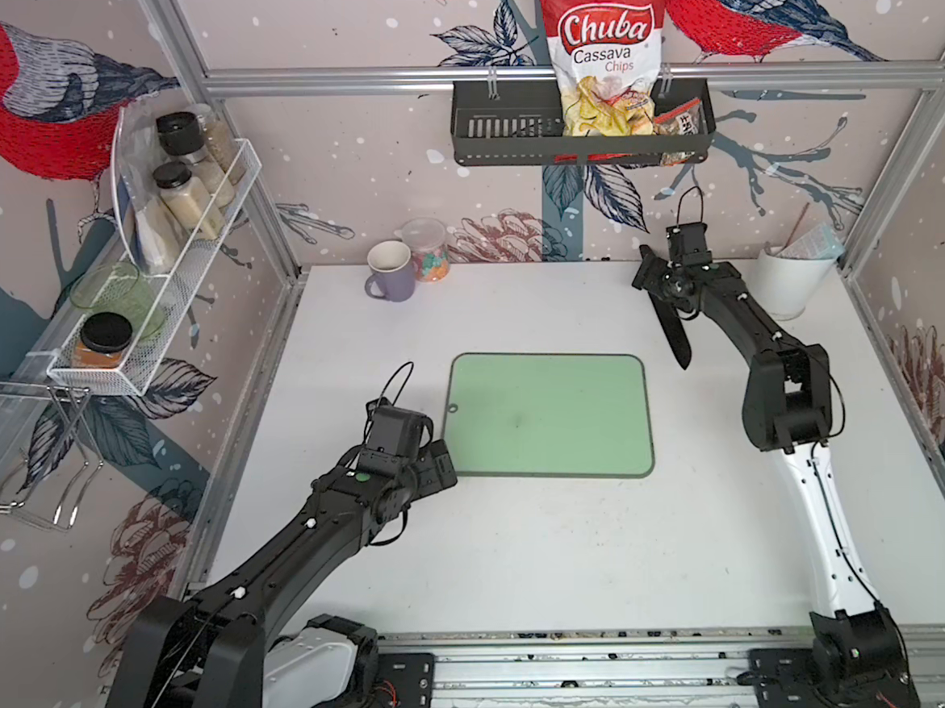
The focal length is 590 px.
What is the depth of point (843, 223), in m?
1.227
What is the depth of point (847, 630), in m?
0.657
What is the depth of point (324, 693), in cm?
59.8
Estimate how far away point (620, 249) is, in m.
1.254
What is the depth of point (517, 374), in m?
1.050
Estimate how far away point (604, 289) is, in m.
1.195
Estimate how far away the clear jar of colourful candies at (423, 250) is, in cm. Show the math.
Endpoints: (423, 218), (423, 282)
True size ≈ 13.0 cm
Size in pixels = 282 − 218 = 64 px
Depth = focal length × true size / size in pixels = 590 × 13.0 / 64 = 119.8 cm
